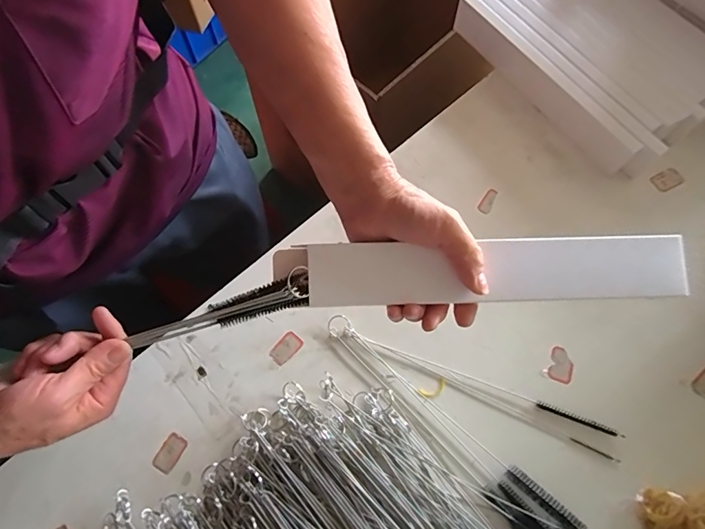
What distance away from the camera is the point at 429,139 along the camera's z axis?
0.577 metres

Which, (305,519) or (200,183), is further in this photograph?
(200,183)

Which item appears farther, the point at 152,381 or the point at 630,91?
the point at 630,91

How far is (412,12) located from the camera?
3.394 feet

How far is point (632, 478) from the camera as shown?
1.395ft

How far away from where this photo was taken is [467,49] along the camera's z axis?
0.824 metres

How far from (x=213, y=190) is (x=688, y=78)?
0.592 m

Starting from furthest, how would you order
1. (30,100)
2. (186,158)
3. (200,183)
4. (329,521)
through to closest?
(200,183)
(186,158)
(329,521)
(30,100)

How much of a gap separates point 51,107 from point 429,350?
0.396 m

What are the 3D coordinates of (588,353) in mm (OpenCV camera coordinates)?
(251, 95, 470)

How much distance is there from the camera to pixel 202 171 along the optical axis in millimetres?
484

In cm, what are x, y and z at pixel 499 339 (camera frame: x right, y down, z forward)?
(16.2, 8.3, 48.1)

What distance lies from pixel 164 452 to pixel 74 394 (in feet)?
0.507

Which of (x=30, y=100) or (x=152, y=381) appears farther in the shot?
(x=152, y=381)

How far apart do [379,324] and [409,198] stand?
0.195m

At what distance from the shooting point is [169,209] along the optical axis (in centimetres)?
44.4

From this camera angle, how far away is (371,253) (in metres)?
0.352

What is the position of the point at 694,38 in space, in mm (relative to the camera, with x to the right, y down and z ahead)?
(434, -287, 568)

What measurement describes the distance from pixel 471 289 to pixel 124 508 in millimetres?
380

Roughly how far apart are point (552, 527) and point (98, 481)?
1.445ft

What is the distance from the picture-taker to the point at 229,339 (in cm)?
47.2

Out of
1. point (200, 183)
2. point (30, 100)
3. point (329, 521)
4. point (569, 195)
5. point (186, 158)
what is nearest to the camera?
point (30, 100)

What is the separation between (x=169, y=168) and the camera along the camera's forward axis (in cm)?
40.5
